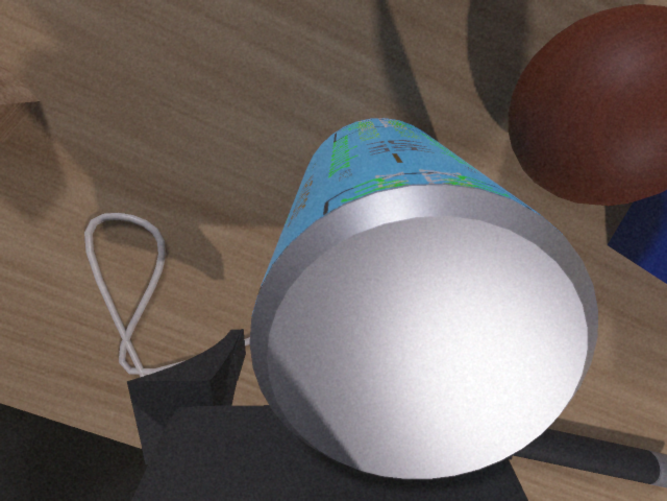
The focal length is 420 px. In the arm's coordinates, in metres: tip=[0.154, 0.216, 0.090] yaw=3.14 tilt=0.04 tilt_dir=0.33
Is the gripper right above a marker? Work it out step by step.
Marker: pixel (597, 456)
Where the gripper would land: (330, 304)
Offset right in the image ≈ 0.145 m
Offset up in the image ≈ -0.083 m
Image right, in the arm's axes = (cos(yaw), sin(yaw)) = (cos(3.14), sin(3.14)) = (-1.000, 0.002)
Image up, in the arm's axes = (-sin(yaw), cos(yaw)) = (-0.002, -1.000)
Move = offset right × image right + offset up × image up = 0.145 × (-1.000, 0.002) + (-0.083) × (-0.002, -1.000) = (-0.145, 0.083) m
Goal = tip + move = (0.154, 0.216) + (-0.145, 0.083) = (0.009, 0.299) m
Distance to move = √((-0.145)² + 0.083²) = 0.167 m
Lined up (within 0.02 m)? 0.167 ≥ 0.02, so no
